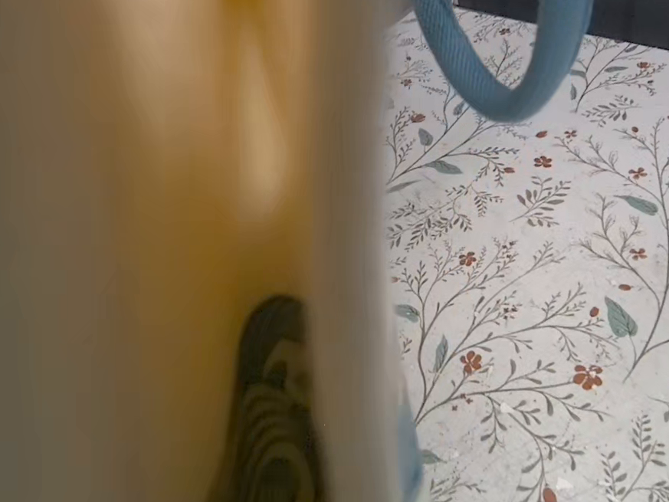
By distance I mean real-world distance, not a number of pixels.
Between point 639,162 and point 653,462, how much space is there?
252 mm

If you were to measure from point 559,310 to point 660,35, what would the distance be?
0.412m

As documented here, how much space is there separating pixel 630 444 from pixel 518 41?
45.9cm

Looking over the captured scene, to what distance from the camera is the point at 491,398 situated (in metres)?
0.340

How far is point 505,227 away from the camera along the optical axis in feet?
1.411

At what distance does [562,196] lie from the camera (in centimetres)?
43.4

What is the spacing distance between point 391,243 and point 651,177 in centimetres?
22.6

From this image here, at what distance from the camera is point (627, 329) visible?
344 mm

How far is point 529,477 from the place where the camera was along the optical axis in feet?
0.996

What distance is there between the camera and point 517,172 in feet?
1.529

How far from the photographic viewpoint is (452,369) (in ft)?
1.182

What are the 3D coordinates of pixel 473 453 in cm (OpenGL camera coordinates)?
(8.8, -11.8, -32.1)

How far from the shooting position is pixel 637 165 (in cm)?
43.3

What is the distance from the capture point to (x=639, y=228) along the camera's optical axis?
0.393 m

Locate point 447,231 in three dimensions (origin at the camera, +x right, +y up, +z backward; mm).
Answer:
(100, 16, -443)

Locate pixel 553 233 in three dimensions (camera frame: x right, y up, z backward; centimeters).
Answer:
(18.0, 1.4, -41.2)
